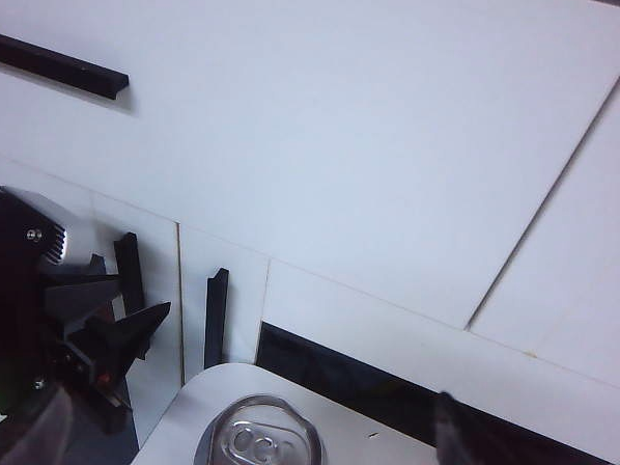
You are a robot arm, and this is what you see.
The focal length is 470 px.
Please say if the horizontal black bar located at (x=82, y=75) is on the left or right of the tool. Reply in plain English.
Horizontally, the horizontal black bar located at (x=82, y=75) is offset from the gripper to the left.
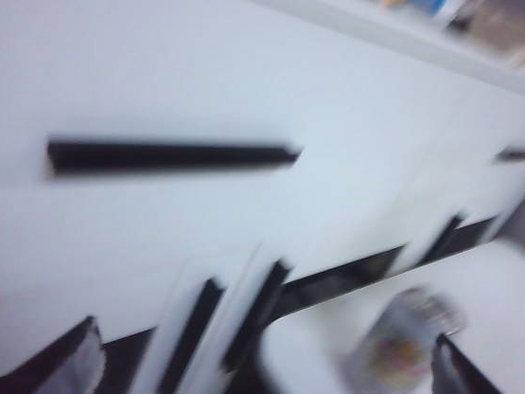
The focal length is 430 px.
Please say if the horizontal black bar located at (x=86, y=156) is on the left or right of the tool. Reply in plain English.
Horizontally, the horizontal black bar located at (x=86, y=156) is offset from the gripper to the left.
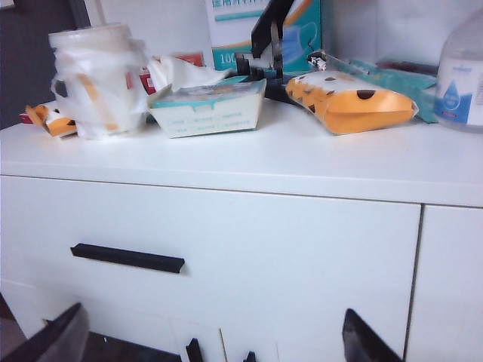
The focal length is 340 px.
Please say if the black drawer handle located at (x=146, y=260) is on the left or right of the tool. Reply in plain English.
Horizontally, the black drawer handle located at (x=146, y=260) is offset from the gripper to the left.
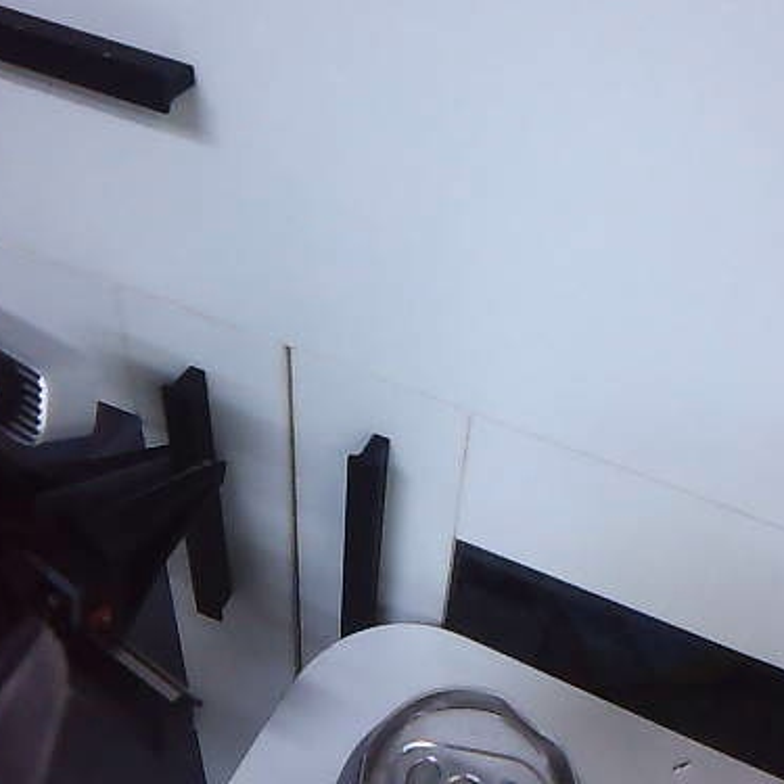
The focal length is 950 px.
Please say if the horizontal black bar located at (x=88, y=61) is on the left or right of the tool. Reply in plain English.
Horizontally, the horizontal black bar located at (x=88, y=61) is offset from the gripper to the left.
